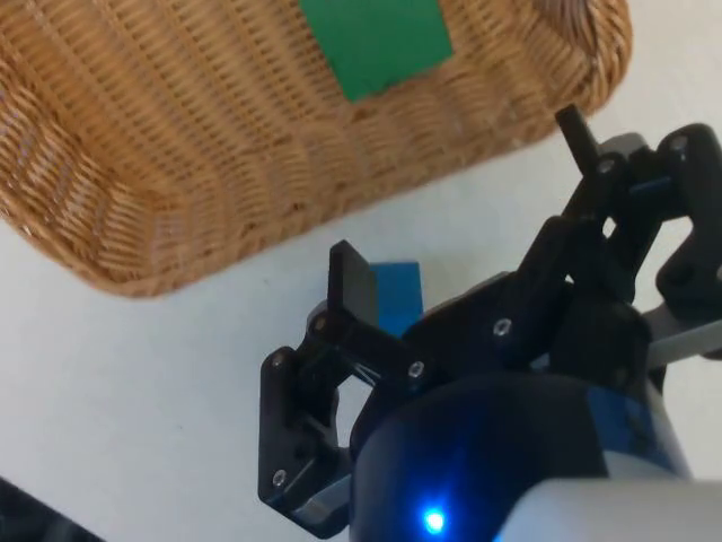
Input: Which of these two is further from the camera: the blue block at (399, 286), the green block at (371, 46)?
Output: The blue block
